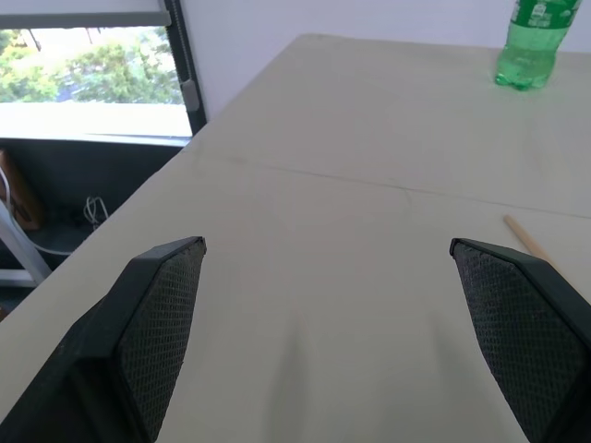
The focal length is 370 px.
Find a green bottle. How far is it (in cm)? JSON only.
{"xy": [540, 22], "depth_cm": 40.2}
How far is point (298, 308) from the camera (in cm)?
21.0
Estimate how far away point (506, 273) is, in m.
0.077
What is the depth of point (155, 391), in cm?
6.8
